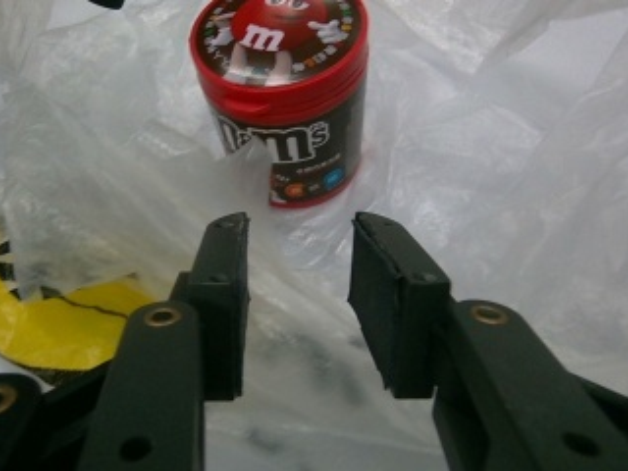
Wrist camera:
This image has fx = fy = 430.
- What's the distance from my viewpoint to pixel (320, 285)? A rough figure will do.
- about 18 cm
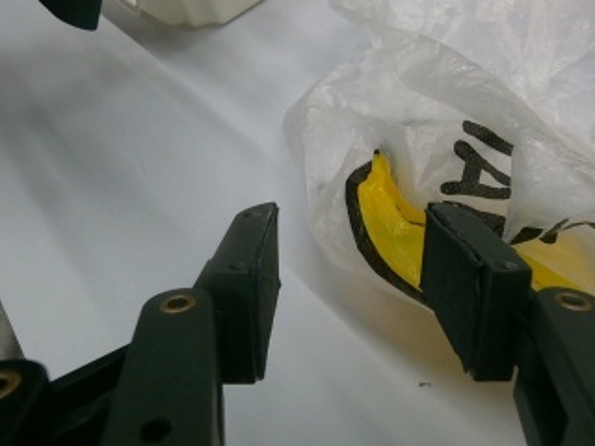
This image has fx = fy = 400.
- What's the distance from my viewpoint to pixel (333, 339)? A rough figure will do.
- about 17 cm
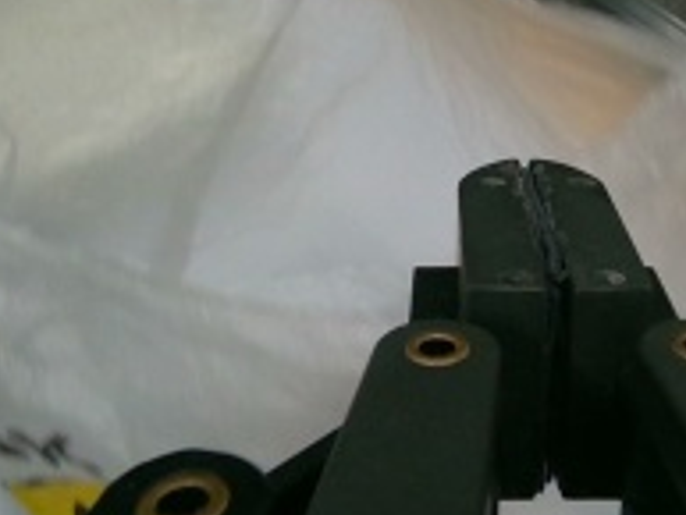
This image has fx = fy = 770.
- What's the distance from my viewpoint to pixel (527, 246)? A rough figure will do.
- about 9 cm
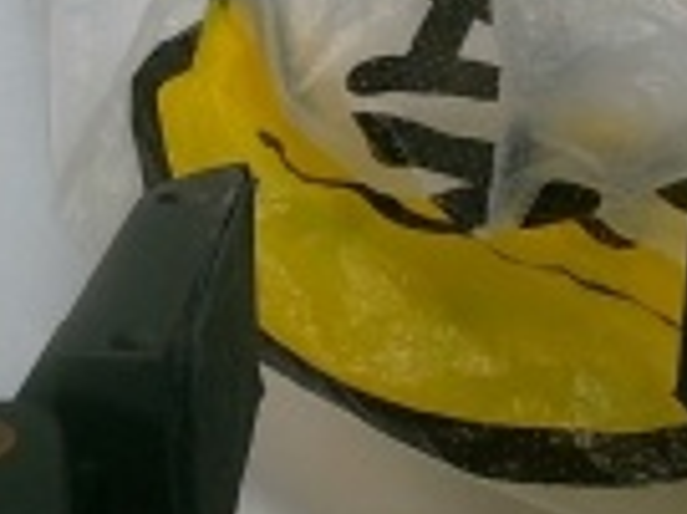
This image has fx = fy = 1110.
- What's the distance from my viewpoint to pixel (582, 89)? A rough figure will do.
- about 10 cm
